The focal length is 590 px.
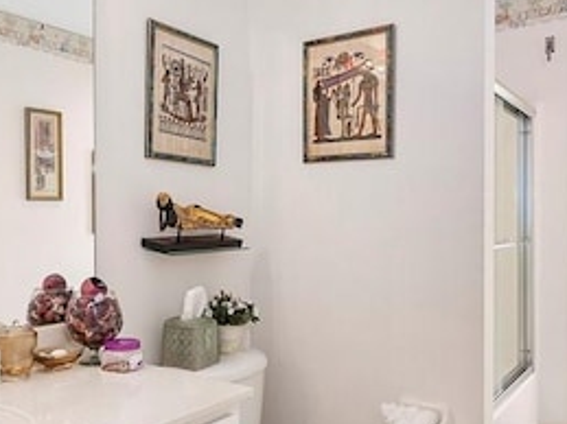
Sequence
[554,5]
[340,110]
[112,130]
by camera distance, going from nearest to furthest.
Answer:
[112,130] → [340,110] → [554,5]

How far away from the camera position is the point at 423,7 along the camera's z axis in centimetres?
202

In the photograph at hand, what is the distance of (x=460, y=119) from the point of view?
76.3 inches

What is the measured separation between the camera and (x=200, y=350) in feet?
5.93

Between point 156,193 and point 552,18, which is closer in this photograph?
point 156,193

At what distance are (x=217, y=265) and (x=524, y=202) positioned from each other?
5.78 feet

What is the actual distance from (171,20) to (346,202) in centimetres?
87

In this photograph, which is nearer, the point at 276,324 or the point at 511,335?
the point at 276,324

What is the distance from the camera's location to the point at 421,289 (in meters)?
1.98

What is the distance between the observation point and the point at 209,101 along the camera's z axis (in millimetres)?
2137

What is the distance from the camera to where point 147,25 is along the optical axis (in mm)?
1901

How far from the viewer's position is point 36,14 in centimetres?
155

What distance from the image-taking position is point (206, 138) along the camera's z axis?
2.12 meters

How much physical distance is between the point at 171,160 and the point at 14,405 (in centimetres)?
100

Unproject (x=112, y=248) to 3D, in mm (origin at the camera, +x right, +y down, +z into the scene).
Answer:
(-527, 114, 1744)

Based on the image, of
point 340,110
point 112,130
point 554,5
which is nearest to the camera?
point 112,130

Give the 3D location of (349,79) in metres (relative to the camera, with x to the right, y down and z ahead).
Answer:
(0.22, -0.46, 2.14)

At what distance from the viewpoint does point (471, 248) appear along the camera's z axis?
6.25 feet

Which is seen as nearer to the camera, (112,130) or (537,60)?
(112,130)

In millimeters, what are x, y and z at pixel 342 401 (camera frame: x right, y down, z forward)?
(205, 692, 2109)

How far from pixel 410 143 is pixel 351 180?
0.24 metres

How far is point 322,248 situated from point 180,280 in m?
0.54

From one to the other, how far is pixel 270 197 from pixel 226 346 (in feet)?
2.05
